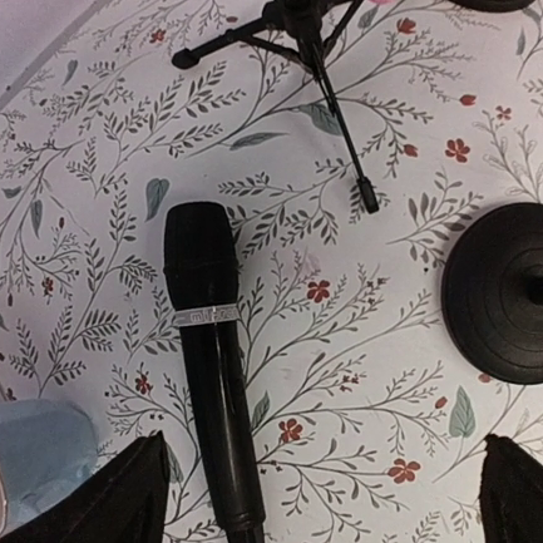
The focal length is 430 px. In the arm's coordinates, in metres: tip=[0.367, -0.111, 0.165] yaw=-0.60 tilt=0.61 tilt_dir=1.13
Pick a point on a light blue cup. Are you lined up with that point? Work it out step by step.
Light blue cup: at (0, 460)
Spot straight below the gripper: (352, 375)
Error right in the image ≈ -0.175 m
Error up in the image ≈ -0.048 m
Image right, in the arm's axes = (cos(yaw), sin(yaw)) = (cos(-0.60), sin(-0.60)) = (0.825, -0.565)
Image up, in the arm's axes = (-sin(yaw), cos(yaw)) = (0.565, 0.825)
Move = error right · image right + error up · image up = -0.175 · (0.825, -0.565) + (-0.048) · (0.565, 0.825) = (-0.171, 0.059) m
New position = tip + move = (0.367, -0.111) + (-0.171, 0.059) = (0.196, -0.052) m
Length of the move = √((-0.171)² + 0.059²) = 0.181 m
Lined up (within 0.02 m)? 0.181 ≥ 0.02, so no
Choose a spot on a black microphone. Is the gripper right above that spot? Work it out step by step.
Black microphone: at (212, 366)
Spot straight below the gripper: (352, 375)
Error right in the image ≈ -0.076 m
Error up in the image ≈ 0.007 m
Image right, in the arm's axes = (cos(yaw), sin(yaw)) = (cos(-0.60), sin(-0.60)) = (0.825, -0.565)
Image up, in the arm's axes = (-sin(yaw), cos(yaw)) = (0.565, 0.825)
Move = error right · image right + error up · image up = -0.076 · (0.825, -0.565) + 0.007 · (0.565, 0.825) = (-0.059, 0.049) m
New position = tip + move = (0.367, -0.111) + (-0.059, 0.049) = (0.308, -0.062) m
Length of the move = √((-0.059)² + 0.049²) = 0.077 m
Lined up (within 0.02 m)? 0.077 ≥ 0.02, so no
